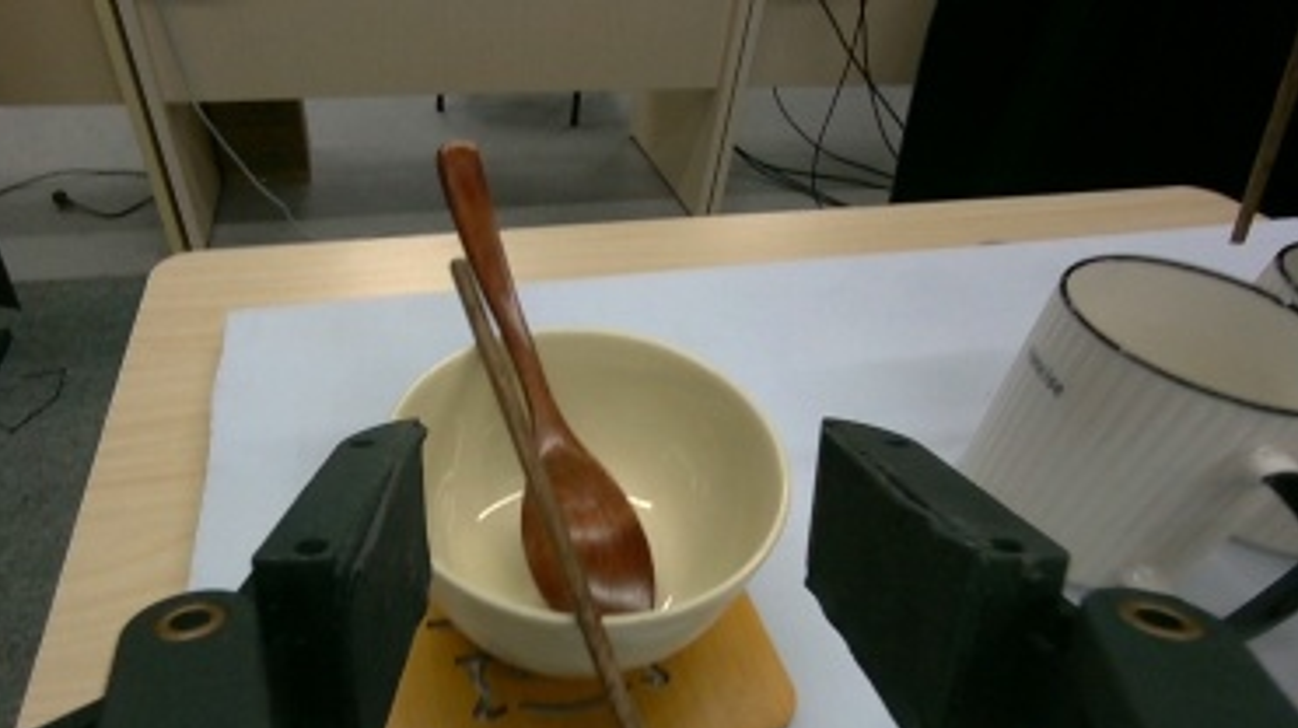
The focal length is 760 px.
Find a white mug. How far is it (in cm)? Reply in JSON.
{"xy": [1135, 449], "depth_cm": 23.8}
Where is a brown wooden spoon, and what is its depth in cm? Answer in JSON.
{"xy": [603, 526], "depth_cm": 24.1}
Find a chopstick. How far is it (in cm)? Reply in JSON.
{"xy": [495, 358], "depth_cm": 24.6}
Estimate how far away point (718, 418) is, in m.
0.257
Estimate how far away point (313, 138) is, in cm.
213.6
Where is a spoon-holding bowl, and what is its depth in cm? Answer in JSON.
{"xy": [680, 435], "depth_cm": 27.1}
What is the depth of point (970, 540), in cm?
7.1
